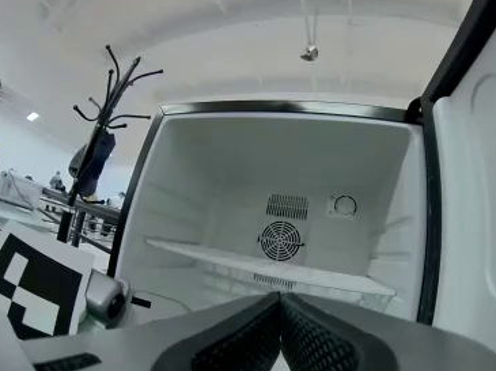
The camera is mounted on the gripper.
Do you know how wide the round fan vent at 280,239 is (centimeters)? Close to 8.7 centimeters.
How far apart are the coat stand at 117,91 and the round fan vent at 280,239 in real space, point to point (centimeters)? 122.5 centimeters or so.
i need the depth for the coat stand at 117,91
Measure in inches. It's 36.6 inches away.
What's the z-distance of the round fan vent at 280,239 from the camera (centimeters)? Approximately 44.1 centimeters.
